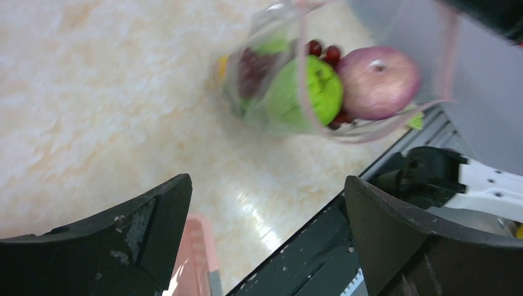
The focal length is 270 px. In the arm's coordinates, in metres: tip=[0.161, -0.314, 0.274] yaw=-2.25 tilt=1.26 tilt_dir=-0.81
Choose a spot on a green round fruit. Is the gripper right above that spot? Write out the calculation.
Green round fruit: pixel (285, 116)
Spot straight below the gripper: (207, 215)
Error right in the image ≈ 0.039 m
Error up in the image ≈ 0.074 m
Image right, in the arm's axes = (cos(yaw), sin(yaw)) = (cos(-2.25), sin(-2.25)) = (-0.628, -0.778)
Image up, in the arm's axes = (-sin(yaw), cos(yaw)) = (0.778, -0.628)
Move = error right × image right + error up × image up = 0.039 × (-0.628, -0.778) + 0.074 × (0.778, -0.628) = (0.033, -0.077) m
New position = tip + move = (0.161, -0.314) + (0.033, -0.077) = (0.194, -0.391) m
Distance to move = √(0.033² + (-0.077)²) = 0.084 m
Lined up (within 0.02 m)? 0.084 ≥ 0.02, so no
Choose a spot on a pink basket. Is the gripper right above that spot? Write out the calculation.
Pink basket: pixel (195, 282)
Spot straight below the gripper: (207, 215)
Error right in the image ≈ 0.005 m (as if seen from straight overhead; perspective puts the point's pixel left of the landing spot)
Error up in the image ≈ -0.076 m
Image right, in the arm's axes = (cos(yaw), sin(yaw)) = (cos(-2.25), sin(-2.25)) = (-0.628, -0.778)
Image up, in the arm's axes = (-sin(yaw), cos(yaw)) = (0.778, -0.628)
Move = error right × image right + error up × image up = 0.005 × (-0.628, -0.778) + (-0.076) × (0.778, -0.628) = (-0.062, 0.044) m
New position = tip + move = (0.161, -0.314) + (-0.062, 0.044) = (0.099, -0.270) m
Distance to move = √((-0.062)² + 0.044²) = 0.076 m
Lined up (within 0.02 m)? 0.076 ≥ 0.02, so no
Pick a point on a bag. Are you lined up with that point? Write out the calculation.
Bag: pixel (285, 82)
Spot straight below the gripper: (207, 215)
Error right in the image ≈ 0.030 m
Error up in the image ≈ 0.095 m
Image right, in the arm's axes = (cos(yaw), sin(yaw)) = (cos(-2.25), sin(-2.25)) = (-0.628, -0.778)
Image up, in the arm's axes = (-sin(yaw), cos(yaw)) = (0.778, -0.628)
Move = error right × image right + error up × image up = 0.030 × (-0.628, -0.778) + 0.095 × (0.778, -0.628) = (0.055, -0.083) m
New position = tip + move = (0.161, -0.314) + (0.055, -0.083) = (0.216, -0.397) m
Distance to move = √(0.055² + (-0.083)²) = 0.100 m
Lined up (within 0.02 m)? 0.100 ≥ 0.02, so no
